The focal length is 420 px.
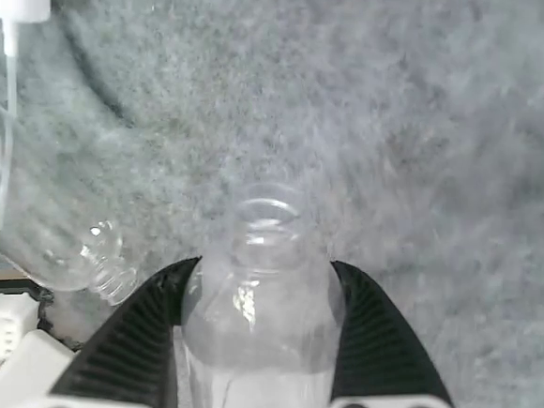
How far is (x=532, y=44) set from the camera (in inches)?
5.66

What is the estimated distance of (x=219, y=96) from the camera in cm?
16.4

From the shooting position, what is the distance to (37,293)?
0.227 meters

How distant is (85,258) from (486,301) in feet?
0.630

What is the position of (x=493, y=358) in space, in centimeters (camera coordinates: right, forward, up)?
(11.0, 20.9, -7.6)

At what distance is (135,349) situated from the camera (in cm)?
9.2

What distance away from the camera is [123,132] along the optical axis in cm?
17.6

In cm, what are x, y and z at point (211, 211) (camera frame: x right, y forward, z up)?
(-2.7, 18.9, -0.3)

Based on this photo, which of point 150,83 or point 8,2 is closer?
point 8,2

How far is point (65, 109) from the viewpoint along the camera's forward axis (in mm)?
175

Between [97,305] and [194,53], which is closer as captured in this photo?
[194,53]

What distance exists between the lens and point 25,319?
22.5 cm

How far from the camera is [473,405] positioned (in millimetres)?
226

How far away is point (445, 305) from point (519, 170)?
7.0cm

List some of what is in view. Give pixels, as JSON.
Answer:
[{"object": "clear bottle", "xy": [265, 233]}]

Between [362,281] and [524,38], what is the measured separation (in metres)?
0.102

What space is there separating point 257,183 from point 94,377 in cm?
10.9

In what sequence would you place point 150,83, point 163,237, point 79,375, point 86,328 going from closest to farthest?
point 79,375
point 150,83
point 163,237
point 86,328
